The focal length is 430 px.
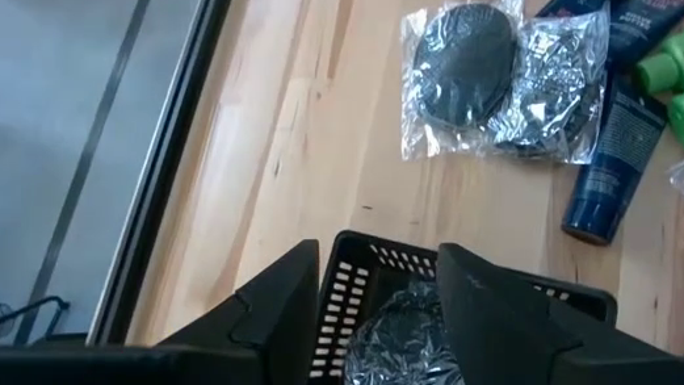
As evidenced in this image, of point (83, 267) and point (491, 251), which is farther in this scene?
point (83, 267)

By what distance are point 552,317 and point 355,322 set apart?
0.782 feet

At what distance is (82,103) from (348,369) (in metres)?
2.039

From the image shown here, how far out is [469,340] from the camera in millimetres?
84

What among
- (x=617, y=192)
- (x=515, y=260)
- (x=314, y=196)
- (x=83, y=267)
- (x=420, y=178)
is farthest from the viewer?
(x=83, y=267)

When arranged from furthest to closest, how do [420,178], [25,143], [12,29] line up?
[12,29] > [25,143] > [420,178]

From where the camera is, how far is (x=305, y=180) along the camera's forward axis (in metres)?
0.352

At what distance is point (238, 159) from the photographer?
383 mm

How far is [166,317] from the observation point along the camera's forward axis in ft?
1.188

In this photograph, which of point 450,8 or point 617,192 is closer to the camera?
point 617,192

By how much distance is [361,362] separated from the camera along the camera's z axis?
10.58 inches

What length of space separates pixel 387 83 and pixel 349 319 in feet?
0.623

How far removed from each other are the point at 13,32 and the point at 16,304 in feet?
4.853

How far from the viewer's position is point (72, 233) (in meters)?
1.667

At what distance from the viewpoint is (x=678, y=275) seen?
246 mm

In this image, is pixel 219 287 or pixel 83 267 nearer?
pixel 219 287

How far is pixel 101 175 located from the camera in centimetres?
170.0

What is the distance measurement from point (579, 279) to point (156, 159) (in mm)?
357

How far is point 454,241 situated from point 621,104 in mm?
133

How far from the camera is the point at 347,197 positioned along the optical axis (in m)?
0.334

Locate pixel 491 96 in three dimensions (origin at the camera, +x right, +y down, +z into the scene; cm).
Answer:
(10.4, -6.6, 29.5)

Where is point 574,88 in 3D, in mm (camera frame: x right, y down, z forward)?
(143, -64, 262)

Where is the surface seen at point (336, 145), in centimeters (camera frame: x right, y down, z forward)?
(-0.5, -3.9, 35.1)
